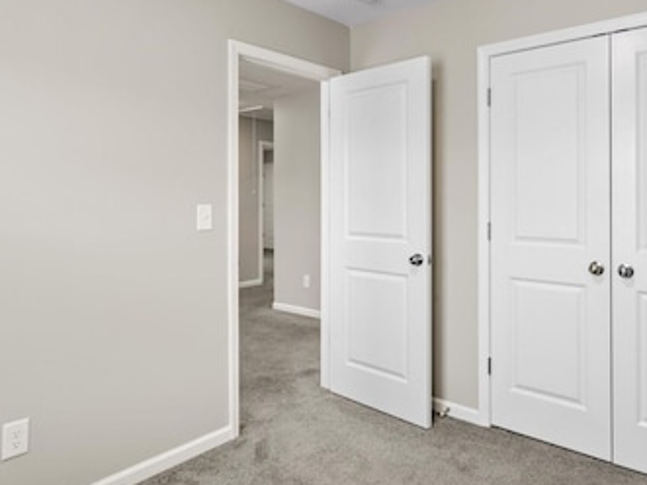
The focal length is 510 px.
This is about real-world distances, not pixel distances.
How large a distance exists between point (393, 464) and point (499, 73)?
207 centimetres

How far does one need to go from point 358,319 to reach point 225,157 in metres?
1.31

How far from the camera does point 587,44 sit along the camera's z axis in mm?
2320

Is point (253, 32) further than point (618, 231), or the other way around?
point (253, 32)

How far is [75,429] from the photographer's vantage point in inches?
88.8

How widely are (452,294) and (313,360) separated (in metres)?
1.50

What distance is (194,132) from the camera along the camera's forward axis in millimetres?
2539

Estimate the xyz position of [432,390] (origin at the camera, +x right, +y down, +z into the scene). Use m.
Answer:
(0.67, 0.87, 3.12)

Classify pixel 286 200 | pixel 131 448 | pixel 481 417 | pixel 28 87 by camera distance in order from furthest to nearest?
pixel 286 200, pixel 481 417, pixel 131 448, pixel 28 87

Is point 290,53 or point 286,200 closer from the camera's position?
point 290,53

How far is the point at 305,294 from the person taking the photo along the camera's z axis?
5.68 metres

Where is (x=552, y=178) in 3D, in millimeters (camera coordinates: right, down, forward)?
(1175, -333, 2500)

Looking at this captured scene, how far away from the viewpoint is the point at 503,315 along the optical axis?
276 cm

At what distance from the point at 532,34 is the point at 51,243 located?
8.13 feet

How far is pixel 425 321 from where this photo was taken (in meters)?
2.85

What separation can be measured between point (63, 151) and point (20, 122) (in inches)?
7.3

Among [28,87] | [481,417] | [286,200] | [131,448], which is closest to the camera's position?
[28,87]

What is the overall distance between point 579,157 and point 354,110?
4.41ft

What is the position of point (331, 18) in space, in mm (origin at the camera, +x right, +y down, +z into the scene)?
(62, -1488, 3230)

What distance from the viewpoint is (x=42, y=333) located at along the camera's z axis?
213 cm

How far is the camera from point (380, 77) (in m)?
2.94

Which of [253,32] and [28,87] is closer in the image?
[28,87]

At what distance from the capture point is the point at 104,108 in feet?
7.27
